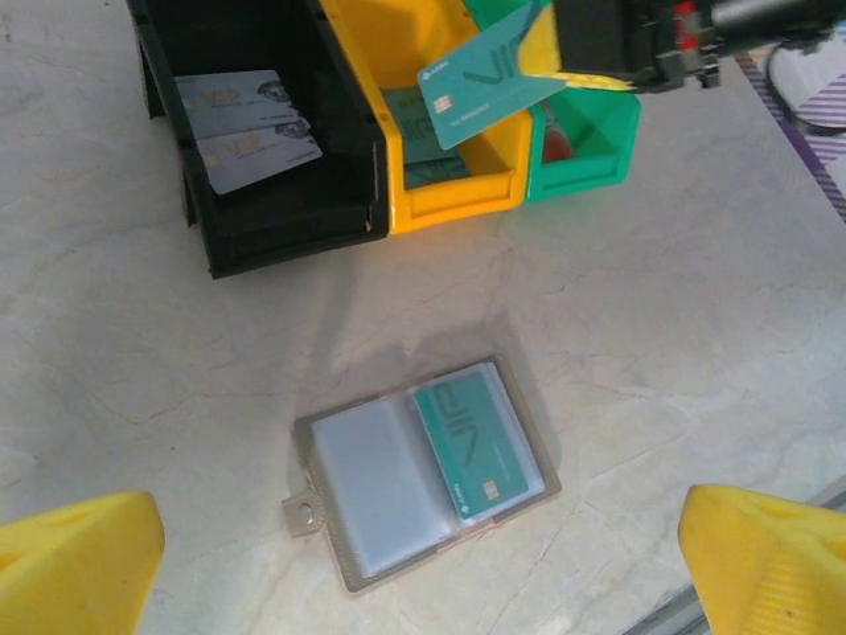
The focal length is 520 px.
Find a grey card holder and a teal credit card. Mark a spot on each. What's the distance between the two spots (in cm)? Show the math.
Grey card holder: pixel (364, 483), depth ~ 31.7 cm
Teal credit card: pixel (476, 443), depth ~ 34.3 cm
Difference across the image ~ 7.4 cm
Depth difference = 34.3 - 31.7 = 2.6 cm
Straight-line distance = sqrt(difference across the image**2 + depth difference**2) = sqrt(7.4**2 + 2.6**2) = 7.8 cm
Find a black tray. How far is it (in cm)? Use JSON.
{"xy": [284, 218], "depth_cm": 31.5}
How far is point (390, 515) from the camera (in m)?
0.314
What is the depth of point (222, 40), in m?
0.359
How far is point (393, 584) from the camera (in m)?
0.303
